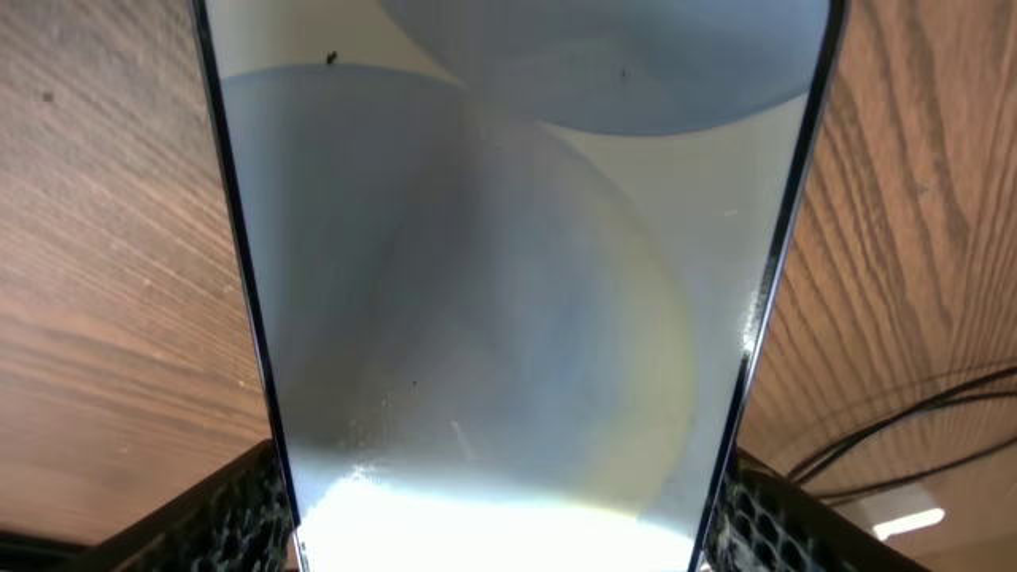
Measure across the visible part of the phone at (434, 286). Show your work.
Physical size ≈ 7.5 cm
Opposite edges: (245, 286), (774, 286)
Size in pixels = 774 − 245 = 529 px
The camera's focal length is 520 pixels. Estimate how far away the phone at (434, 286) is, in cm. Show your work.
Depth = focal length × physical size ÷ size in pixels = 520 × 7.5 ÷ 529 = 7.4 cm
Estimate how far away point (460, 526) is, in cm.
9.0
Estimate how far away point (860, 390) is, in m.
0.296
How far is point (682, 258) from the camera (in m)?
0.070
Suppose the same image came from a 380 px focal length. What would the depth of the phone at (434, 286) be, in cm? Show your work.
Depth = focal length × physical size ÷ size in pixels = 380 × 7.5 ÷ 529 = 5.4 cm
